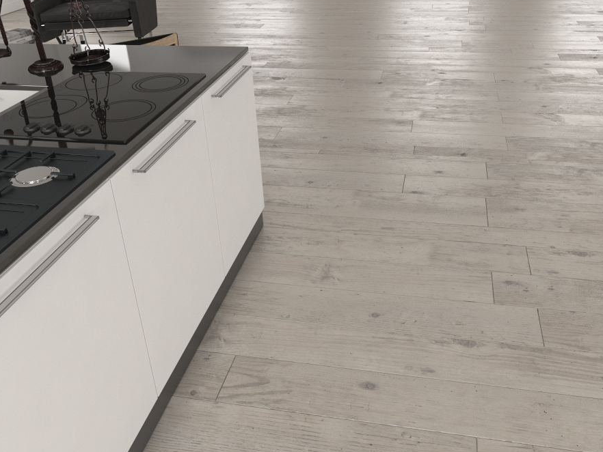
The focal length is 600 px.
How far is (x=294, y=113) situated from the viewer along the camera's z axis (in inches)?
168

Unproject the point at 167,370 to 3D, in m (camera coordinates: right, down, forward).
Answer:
(-0.43, 0.46, 1.99)

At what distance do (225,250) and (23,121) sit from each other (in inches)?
35.4

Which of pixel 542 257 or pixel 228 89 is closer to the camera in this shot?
pixel 228 89

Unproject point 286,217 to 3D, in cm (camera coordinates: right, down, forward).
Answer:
(-8, -4, 303)

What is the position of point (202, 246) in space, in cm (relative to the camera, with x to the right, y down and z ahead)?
(-35, 7, 219)

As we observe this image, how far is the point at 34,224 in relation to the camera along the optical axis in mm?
1317

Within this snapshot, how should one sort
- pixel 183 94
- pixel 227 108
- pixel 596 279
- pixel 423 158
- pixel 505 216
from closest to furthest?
pixel 183 94 < pixel 227 108 < pixel 596 279 < pixel 505 216 < pixel 423 158

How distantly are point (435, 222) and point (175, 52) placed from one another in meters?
1.44

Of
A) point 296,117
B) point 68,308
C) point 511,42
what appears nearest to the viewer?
point 68,308

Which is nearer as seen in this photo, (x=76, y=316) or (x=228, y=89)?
(x=76, y=316)

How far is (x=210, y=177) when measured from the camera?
2.20m

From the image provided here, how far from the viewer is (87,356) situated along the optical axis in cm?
151

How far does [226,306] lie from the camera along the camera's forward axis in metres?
2.46

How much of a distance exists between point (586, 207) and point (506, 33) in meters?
3.54

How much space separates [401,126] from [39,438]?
10.2 ft

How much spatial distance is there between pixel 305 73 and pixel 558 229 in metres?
2.89

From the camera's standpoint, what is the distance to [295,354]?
7.23ft

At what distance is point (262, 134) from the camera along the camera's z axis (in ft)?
13.1

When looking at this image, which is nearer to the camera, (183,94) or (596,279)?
(183,94)

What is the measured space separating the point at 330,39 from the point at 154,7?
1820mm

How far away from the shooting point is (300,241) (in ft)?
9.32

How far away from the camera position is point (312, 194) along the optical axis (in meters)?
3.23
